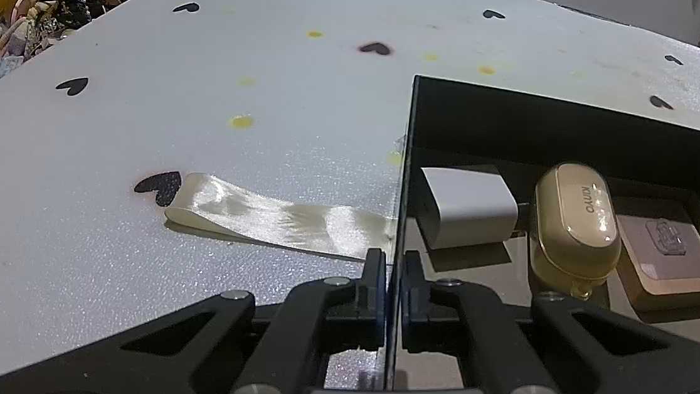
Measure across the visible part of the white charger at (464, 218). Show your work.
True span ≈ 3.9 cm
Edge pixels: (464, 169), (464, 248)
Span in the image = 248 - 169 = 79 px
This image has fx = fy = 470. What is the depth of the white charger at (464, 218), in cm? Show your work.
Distance = focal length * true span / span in the image = 470 * 3.9 / 79 = 23.2 cm
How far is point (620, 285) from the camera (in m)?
0.217
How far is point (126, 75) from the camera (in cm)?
32.3
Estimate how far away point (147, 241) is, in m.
0.203
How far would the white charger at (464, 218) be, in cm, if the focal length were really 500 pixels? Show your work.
Distance = focal length * true span / span in the image = 500 * 3.9 / 79 = 24.7 cm
